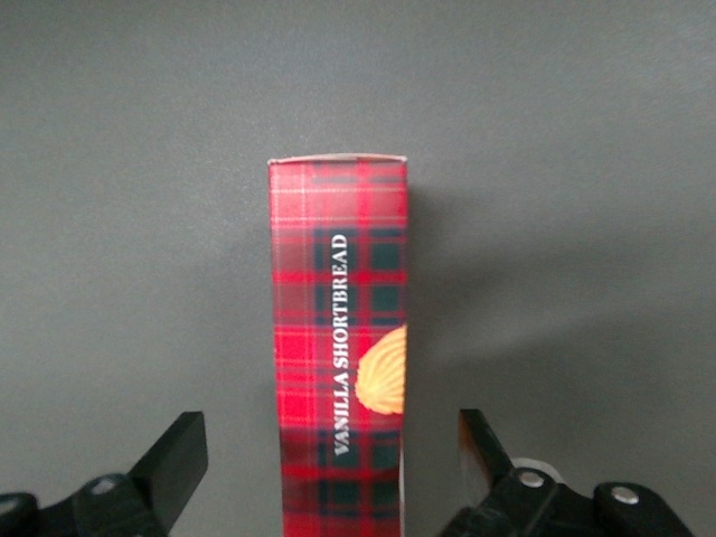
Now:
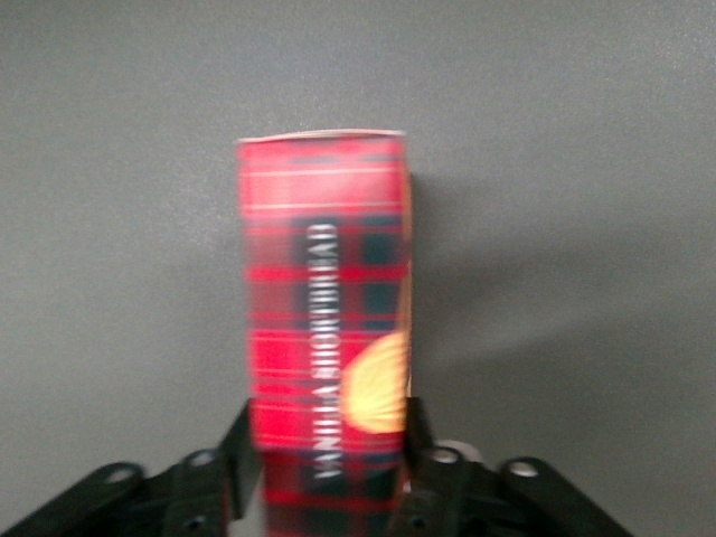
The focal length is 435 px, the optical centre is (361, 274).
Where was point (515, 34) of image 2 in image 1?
[499, 56]
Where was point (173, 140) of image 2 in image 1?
[184, 150]
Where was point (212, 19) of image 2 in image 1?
[220, 40]
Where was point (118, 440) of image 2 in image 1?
[129, 426]
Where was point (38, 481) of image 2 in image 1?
[56, 463]
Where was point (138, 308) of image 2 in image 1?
[149, 304]
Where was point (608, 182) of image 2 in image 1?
[584, 194]
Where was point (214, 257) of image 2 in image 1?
[220, 259]
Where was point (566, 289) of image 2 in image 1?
[545, 292]
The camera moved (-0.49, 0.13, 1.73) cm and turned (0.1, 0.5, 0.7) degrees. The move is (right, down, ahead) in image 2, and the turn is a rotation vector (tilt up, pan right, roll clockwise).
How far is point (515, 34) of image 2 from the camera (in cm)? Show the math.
In image 1: (499, 56)
Lens distortion: small
Corrected for the turn = (499, 56) rotated by (-0.1, -0.5, -0.7) degrees = (492, 56)
Shift in x = 492 − 515 = -23 px
Pixels from centre = 492 − 361 = 131 px
Depth = (focal length × move right − pixels from centre × move ahead) ÷ shift = (435 × (-0.49) − 131 × 1.73) ÷ (-23) = (-213.15 − 226.63) ÷ (-23) = -439.78 ÷ (-23) = 19.1 cm
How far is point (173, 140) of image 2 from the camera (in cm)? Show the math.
In image 1: (184, 150)
Lens distortion: small
Corrected for the turn = (184, 150) rotated by (-0.1, -0.5, -0.7) degrees = (178, 153)
Shift in y = 153 − 140 = 13 px
Pixels from centre = 153 − 274 = -121 px
Depth = (focal length × move down − pixels from centre × move ahead) ÷ shift = (435 × 0.13 − (-121) × 1.73) ÷ 13 = (56.55 − (-209.33)) ÷ 13 = 265.88 ÷ 13 = 20.5 cm
